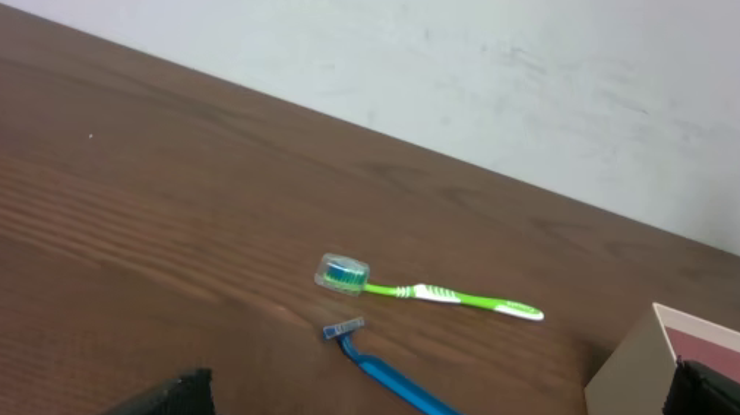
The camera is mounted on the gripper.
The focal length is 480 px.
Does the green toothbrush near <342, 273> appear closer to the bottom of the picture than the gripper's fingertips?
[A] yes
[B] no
B

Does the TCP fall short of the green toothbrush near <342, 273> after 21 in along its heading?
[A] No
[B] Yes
A

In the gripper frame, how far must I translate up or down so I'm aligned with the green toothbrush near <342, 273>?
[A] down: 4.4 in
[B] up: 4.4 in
A

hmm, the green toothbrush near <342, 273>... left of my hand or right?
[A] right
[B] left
B

